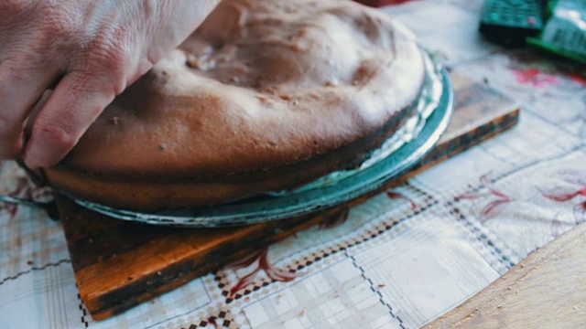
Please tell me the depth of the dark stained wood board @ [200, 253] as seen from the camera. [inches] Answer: 20.0 in.
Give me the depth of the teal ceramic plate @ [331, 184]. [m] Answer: 0.526 m.
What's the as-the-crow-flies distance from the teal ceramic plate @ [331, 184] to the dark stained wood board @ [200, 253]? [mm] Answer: 103 mm.
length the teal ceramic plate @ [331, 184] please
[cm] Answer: 26.5 cm.
